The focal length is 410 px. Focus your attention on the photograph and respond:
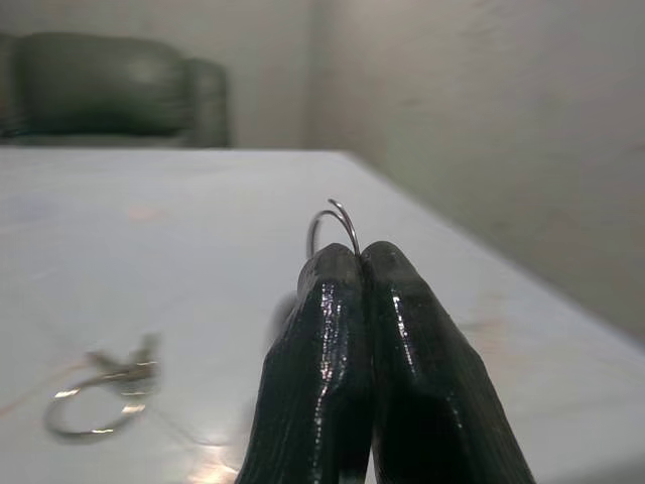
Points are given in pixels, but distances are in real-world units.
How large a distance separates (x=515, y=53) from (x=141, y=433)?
33.91 inches

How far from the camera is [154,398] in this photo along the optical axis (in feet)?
0.68

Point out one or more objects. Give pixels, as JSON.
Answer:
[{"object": "key ring", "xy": [101, 402]}, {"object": "thin metal ring", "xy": [334, 223]}]

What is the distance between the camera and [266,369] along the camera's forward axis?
65mm

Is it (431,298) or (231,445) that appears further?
(231,445)

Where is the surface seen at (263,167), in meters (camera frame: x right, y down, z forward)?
(-0.112, -0.135, 0.797)

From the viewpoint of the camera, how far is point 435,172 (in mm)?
959

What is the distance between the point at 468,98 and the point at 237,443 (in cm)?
84.4

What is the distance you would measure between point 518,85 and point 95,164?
34.43 inches

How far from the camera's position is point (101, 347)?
9.43 inches

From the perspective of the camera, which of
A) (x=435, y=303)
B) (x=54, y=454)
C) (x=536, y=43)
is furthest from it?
(x=536, y=43)

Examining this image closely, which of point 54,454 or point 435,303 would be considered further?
point 54,454

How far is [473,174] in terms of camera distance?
85.1cm

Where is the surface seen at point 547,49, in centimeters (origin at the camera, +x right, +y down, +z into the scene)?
(41.7, -34.5, 75.2)

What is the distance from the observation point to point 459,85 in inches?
34.37

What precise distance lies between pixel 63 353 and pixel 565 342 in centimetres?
31.5

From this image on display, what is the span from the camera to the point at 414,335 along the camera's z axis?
65 millimetres

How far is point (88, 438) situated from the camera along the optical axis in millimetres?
182
